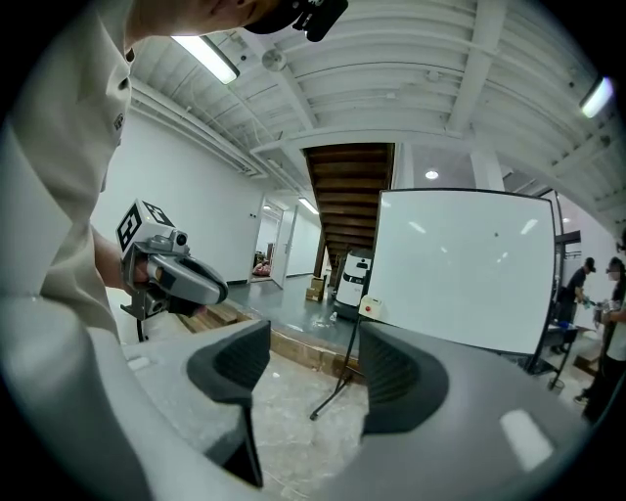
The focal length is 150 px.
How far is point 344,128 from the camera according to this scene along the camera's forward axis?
4.605 ft

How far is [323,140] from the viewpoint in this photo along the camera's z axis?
65.22 inches

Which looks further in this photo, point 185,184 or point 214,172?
point 214,172

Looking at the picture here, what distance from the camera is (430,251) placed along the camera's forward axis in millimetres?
732

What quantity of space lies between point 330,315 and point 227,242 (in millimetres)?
2265

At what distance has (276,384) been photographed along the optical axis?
1.035 m

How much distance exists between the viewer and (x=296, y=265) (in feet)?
16.511

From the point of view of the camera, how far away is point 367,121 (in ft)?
4.637

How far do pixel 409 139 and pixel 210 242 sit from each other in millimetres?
3249

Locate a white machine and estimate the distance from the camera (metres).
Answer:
(351, 282), 2.106 metres

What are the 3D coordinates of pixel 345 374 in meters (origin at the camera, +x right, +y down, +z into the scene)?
(0.300, 1.204, 1.175)

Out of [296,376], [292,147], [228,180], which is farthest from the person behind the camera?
[228,180]

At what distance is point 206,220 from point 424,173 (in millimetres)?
3415

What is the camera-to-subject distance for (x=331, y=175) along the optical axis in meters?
2.331

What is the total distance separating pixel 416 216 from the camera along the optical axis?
0.805 metres

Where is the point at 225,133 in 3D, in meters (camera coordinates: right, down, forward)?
(-1.465, -1.915, 1.838)

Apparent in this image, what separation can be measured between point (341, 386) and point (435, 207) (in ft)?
5.310

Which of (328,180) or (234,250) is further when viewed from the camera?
(234,250)
